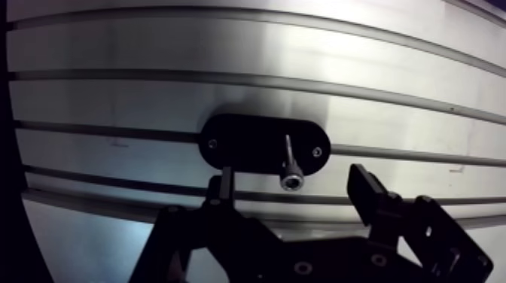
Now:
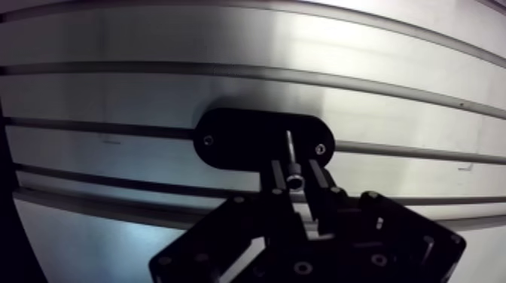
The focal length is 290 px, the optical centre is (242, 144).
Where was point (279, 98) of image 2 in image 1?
[278, 105]
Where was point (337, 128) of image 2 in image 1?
[333, 132]
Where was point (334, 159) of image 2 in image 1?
[330, 161]
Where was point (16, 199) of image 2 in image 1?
[24, 200]
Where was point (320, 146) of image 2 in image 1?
[317, 149]
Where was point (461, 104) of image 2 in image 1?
[452, 109]
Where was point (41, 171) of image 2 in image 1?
[49, 172]
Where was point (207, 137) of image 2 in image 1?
[211, 140]
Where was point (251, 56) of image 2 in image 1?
[250, 66]
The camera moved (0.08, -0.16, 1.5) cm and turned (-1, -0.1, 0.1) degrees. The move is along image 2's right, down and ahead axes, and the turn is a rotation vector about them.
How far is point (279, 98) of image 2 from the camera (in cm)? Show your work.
Same point in image 1: (278, 105)
Lens distortion: small
Without the rotation = (278, 105) rotated by (1, 0.1, -0.1) degrees = (279, 100)
Parallax in y = 100 - 98 = 2 px, too small to triangulate
Depth ~ 20.5 cm
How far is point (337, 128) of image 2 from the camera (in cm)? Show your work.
Same point in image 1: (333, 132)
Lens distortion: small
Without the rotation = (333, 132) rotated by (1, 0.1, -0.1) degrees = (334, 127)
Parallax in x = 334 - 337 = -3 px, too small to triangulate
Depth ~ 21.2 cm
